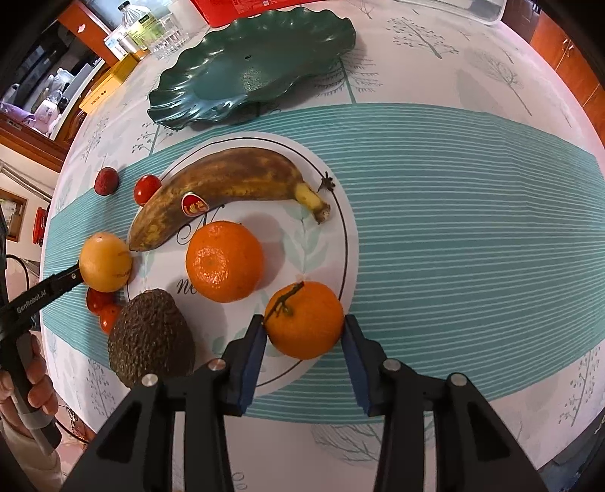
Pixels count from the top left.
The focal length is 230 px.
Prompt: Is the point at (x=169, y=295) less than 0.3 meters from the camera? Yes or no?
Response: Yes.

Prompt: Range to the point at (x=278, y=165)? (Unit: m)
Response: The distance between the lens and the point at (x=278, y=165) is 0.126 meters.

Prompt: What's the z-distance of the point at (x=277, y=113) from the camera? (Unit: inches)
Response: From the viewpoint of this photo, the point at (x=277, y=113) is 6.3 inches away.

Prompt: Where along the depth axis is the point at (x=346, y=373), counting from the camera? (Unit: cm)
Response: The distance from the camera to the point at (x=346, y=373) is 12.3 centimeters.

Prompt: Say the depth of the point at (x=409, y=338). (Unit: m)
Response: Seen from the camera, the point at (x=409, y=338) lies at a depth of 0.119 meters.

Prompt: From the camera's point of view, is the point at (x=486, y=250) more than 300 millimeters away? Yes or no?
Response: No.

